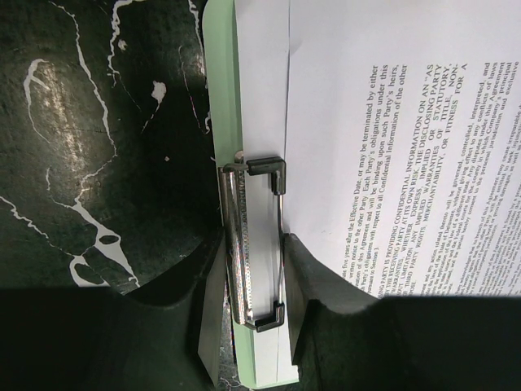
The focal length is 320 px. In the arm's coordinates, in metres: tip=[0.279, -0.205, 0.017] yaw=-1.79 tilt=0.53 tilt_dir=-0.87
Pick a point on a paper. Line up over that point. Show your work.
Paper: pixel (404, 146)
Where the gripper would land: (257, 238)
Error right in the picture ≈ 0.073 m
Error up in the picture ≈ 0.039 m
Picture right, in the arm's axes = (cos(yaw), sin(yaw)) = (cos(-1.79), sin(-1.79)) = (-0.217, -0.976)
Picture up, in the arm's axes = (-sin(yaw), cos(yaw)) = (0.976, -0.217)
Move = error right × picture right + error up × picture up = 0.073 × (-0.217, -0.976) + 0.039 × (0.976, -0.217) = (0.022, -0.080) m
New position = tip + move = (0.279, -0.205) + (0.022, -0.080) = (0.301, -0.285) m
Length of the move = √(0.022² + (-0.080)²) = 0.083 m
Lined up to begin with (within 0.02 m)? 0.083 ≥ 0.02, so no
